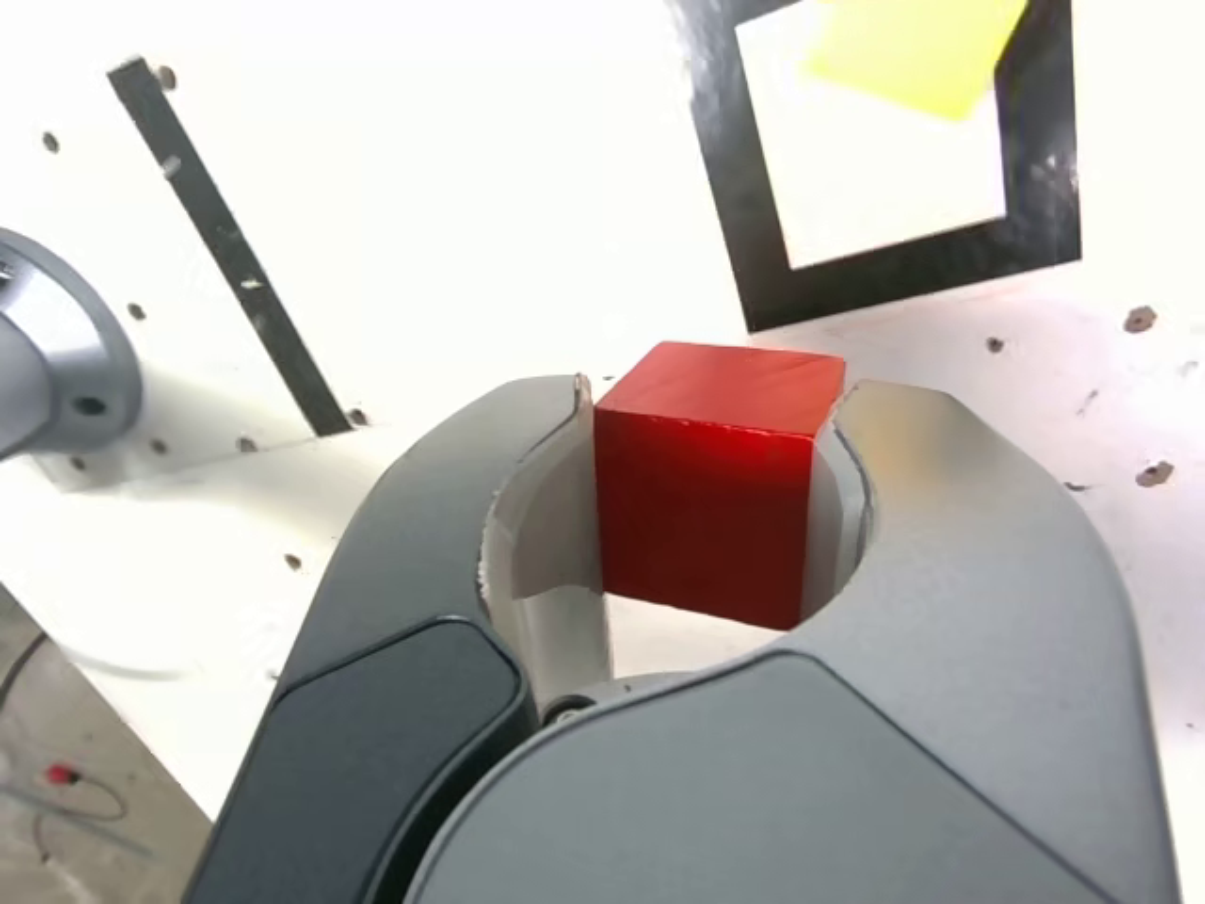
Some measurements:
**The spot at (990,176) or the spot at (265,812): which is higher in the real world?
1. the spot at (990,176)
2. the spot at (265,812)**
2. the spot at (265,812)

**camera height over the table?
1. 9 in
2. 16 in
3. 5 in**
1. 9 in

